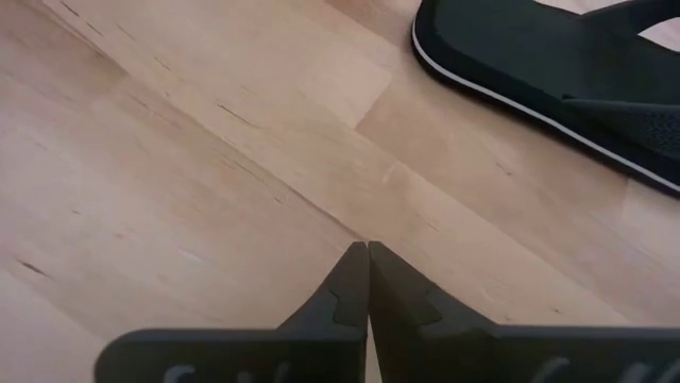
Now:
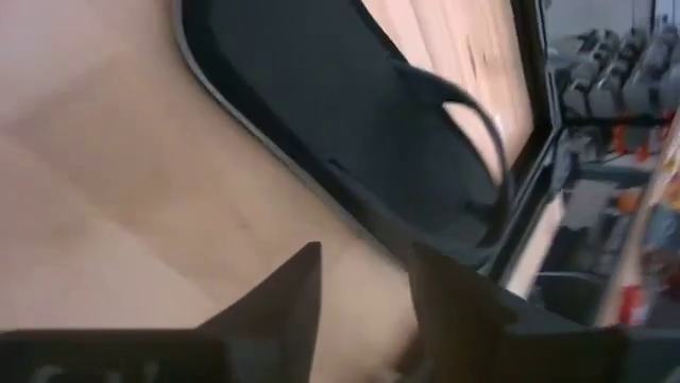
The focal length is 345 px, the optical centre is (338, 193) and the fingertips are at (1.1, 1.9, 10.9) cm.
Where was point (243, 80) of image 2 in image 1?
[473, 59]
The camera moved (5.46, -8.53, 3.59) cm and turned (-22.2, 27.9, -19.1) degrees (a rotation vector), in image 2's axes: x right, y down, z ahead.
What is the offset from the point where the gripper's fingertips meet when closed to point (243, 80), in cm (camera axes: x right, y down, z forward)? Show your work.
Same point in image 1: (473, 59)
Lens distortion: small
With the camera's turn undone = (473, 59) rotated by (22.2, -27.9, 19.1) degrees = (374, -70)
Parallax in y = -70 - 80 = -150 px
Pixels from centre = -70 - 193 = -263 px
Depth = (focal length * move down - pixels from centre * move ahead) / parallax = (345 * (-8.53) - (-263) * 3.59) / (-150) = (-2942.85 - (-944.17)) / (-150) = -1998.68 / (-150) = 13.3 cm
Right of the camera = (x - centre x) * depth / focal length = (243 - 338) * 13.3 / 345 = -3.7 cm
Down from the camera = (y - centre y) * depth / focal length = (80 - 193) * 13.3 / 345 = -4.4 cm
Offset = (right, down, depth) - fingertips = (-3.7, -4.4, 13.3) - (1.1, 1.9, 10.9) = (-4.8, -6.3, 2.4) cm
Between the fingers? no
